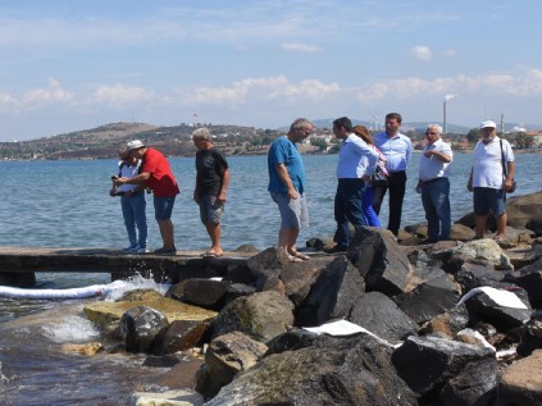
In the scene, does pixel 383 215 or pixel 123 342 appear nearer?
pixel 123 342

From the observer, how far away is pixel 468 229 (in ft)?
43.8

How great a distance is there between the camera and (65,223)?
2712 centimetres

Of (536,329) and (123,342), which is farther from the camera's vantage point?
(123,342)

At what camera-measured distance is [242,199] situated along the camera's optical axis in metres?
35.5

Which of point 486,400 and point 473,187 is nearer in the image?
point 486,400

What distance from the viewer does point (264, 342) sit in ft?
27.1

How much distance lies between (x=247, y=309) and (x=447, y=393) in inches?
125

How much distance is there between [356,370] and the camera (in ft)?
18.3

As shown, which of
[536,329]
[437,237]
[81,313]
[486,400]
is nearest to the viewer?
[486,400]

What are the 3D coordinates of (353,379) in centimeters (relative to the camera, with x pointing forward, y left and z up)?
(550, -49, -106)

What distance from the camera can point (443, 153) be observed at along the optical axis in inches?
471

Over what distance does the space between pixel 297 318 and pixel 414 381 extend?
312cm

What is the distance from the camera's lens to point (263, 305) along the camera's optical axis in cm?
862

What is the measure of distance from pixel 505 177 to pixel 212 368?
20.3 ft

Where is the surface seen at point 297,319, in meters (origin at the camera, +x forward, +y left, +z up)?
(8.93, -0.26, -1.14)

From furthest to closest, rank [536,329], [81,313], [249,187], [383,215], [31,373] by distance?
1. [249,187]
2. [383,215]
3. [81,313]
4. [31,373]
5. [536,329]

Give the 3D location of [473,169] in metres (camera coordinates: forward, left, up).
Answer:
(11.75, -2.56, 0.42)

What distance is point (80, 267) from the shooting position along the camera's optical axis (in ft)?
41.8

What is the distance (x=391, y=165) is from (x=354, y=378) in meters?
6.83

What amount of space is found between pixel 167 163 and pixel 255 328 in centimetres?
379

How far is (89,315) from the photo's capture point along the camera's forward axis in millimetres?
10177

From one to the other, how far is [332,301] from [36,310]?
4.84 m
